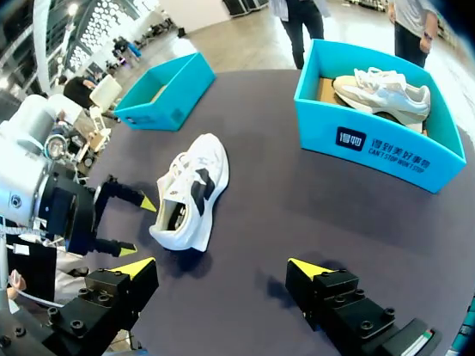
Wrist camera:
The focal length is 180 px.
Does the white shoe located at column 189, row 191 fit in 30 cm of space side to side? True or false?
True
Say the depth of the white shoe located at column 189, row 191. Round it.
34 cm
